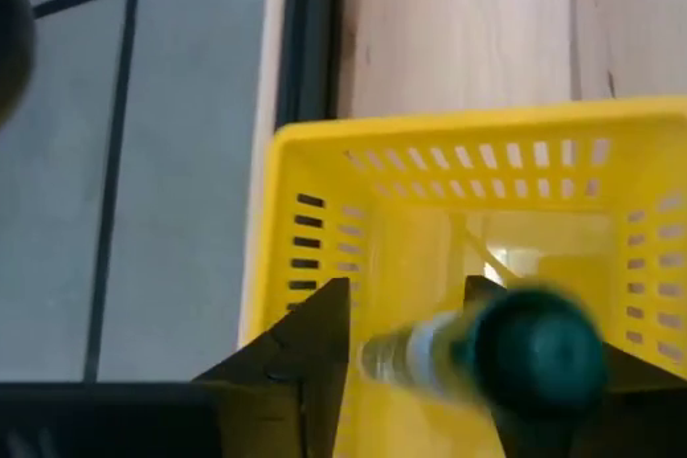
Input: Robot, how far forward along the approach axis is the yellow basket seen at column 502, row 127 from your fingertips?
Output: about 1.1 centimetres
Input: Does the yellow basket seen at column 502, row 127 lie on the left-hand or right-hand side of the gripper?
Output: right
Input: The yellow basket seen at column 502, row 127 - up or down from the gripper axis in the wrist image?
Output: up
